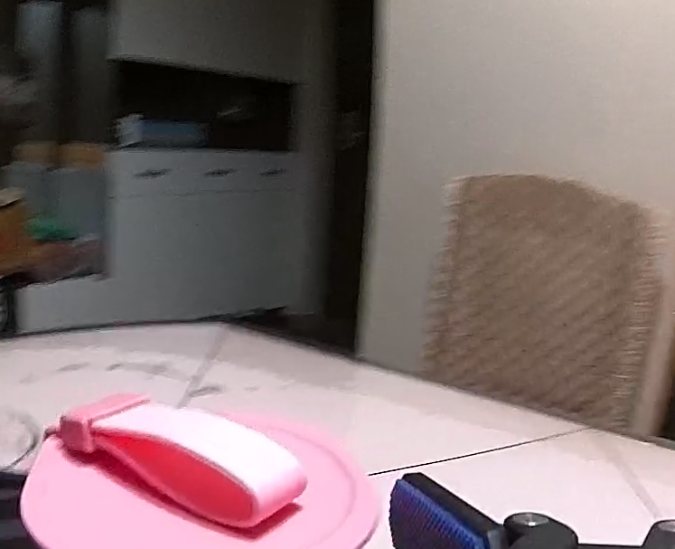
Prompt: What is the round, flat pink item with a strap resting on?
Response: The round pink item is resting on the table.

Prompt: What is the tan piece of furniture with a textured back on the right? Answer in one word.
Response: Chair

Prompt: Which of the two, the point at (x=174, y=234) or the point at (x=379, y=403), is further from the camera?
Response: That would be the point at (x=174, y=234).

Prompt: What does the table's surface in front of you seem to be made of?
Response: It seems to be made of pale tiles.

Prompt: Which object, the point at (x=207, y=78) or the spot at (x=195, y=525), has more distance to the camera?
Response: That's the point at (x=207, y=78).

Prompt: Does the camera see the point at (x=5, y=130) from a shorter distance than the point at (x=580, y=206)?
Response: no

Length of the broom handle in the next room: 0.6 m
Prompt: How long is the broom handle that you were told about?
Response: 0.6 m

